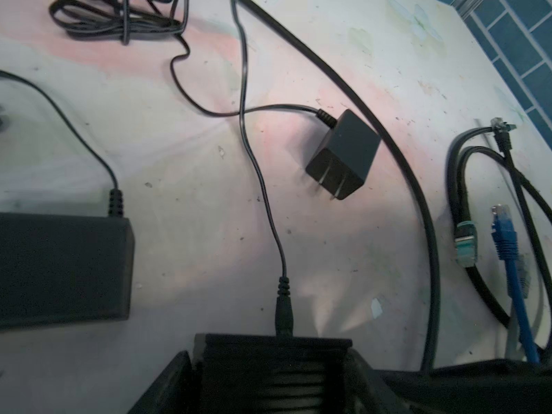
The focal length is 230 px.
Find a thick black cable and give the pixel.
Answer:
(427, 222)

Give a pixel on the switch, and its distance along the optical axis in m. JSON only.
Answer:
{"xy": [276, 376], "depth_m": 0.081}

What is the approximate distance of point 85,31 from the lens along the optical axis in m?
0.14

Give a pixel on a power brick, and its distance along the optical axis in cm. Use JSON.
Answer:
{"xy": [33, 268], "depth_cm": 6.8}

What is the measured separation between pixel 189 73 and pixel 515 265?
11.28 inches

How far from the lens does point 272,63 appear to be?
8.00 inches

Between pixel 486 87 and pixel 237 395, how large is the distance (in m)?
0.56

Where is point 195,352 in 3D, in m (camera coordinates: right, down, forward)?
(-0.033, 0.055, 0.088)

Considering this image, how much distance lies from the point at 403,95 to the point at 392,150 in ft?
0.32

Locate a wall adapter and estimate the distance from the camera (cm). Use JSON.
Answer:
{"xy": [344, 154], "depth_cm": 15.4}

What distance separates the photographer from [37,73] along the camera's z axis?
11.9 centimetres

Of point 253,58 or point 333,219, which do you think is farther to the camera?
point 253,58

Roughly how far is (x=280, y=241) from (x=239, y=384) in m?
0.07

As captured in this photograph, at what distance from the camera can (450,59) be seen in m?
0.40

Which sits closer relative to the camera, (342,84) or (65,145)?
(65,145)

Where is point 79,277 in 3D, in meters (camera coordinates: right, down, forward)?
(-0.065, 0.022, 0.072)

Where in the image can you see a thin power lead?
[284, 315]

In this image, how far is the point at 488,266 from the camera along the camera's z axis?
224 millimetres

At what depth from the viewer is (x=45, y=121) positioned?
0.363ft

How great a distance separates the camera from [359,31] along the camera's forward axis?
0.30 m

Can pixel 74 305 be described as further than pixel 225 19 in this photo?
No

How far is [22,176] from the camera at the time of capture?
0.321 ft
